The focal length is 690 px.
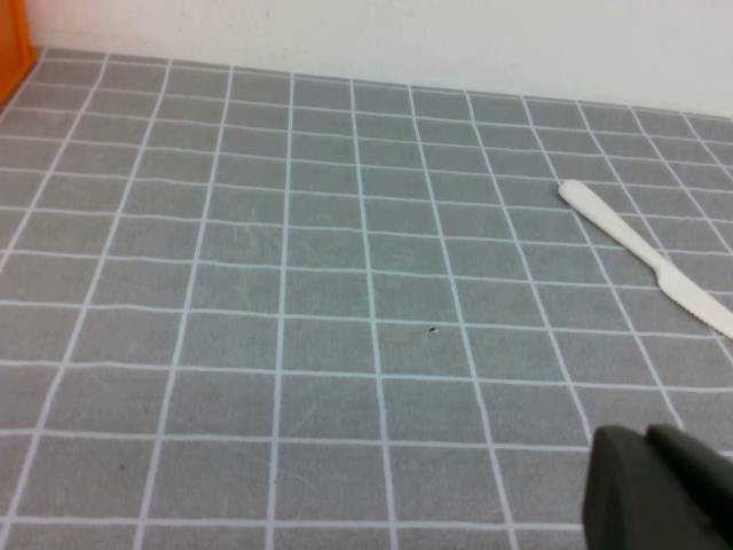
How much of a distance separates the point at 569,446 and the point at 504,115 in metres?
0.322

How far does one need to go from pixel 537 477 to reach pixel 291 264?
17.7cm

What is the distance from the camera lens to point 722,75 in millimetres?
597

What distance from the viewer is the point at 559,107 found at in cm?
59.3

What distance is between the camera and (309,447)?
1.020 feet

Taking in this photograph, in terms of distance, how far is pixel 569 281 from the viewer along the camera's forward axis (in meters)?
0.425

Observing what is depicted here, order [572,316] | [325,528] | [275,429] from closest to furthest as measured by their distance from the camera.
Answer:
[325,528] < [275,429] < [572,316]

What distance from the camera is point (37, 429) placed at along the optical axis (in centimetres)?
29.8

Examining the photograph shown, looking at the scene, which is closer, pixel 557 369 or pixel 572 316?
pixel 557 369

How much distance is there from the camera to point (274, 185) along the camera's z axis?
45.5 cm

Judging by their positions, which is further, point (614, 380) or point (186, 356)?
point (614, 380)

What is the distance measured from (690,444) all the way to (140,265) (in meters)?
0.326

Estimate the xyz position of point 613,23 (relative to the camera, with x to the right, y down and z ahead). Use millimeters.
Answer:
(200, -214, 563)

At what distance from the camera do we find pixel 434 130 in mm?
538

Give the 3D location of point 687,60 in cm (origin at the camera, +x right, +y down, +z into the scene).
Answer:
(27.0, -19.2, 58.6)

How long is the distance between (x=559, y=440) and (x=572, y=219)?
0.191 meters

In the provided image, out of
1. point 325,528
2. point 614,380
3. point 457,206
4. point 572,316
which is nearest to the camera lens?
point 325,528

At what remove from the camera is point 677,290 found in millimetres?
426

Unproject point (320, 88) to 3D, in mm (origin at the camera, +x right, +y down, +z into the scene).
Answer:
(-36, -162, 562)

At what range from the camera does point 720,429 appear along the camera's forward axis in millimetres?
355

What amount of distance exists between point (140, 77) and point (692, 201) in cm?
42.1

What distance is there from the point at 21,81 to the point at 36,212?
0.517 ft

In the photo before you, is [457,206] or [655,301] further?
[457,206]
